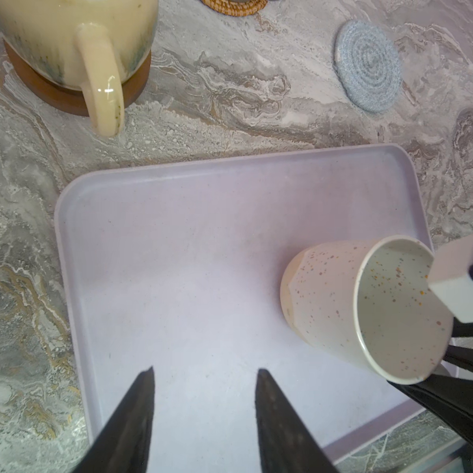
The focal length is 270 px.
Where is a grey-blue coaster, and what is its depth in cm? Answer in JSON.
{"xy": [367, 60], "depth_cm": 31.9}
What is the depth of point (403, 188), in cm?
31.9
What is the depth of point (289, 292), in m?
0.230
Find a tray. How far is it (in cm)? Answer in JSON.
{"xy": [180, 240], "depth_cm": 22.7}
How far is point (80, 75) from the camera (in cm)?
16.4
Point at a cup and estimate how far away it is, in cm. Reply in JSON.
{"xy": [356, 274], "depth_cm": 17.0}
